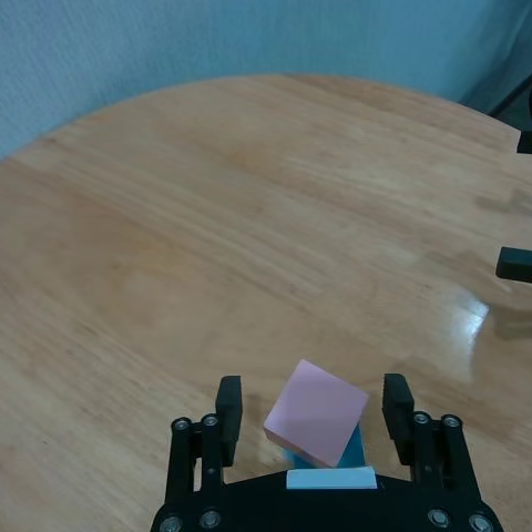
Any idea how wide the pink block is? 2.9 centimeters.
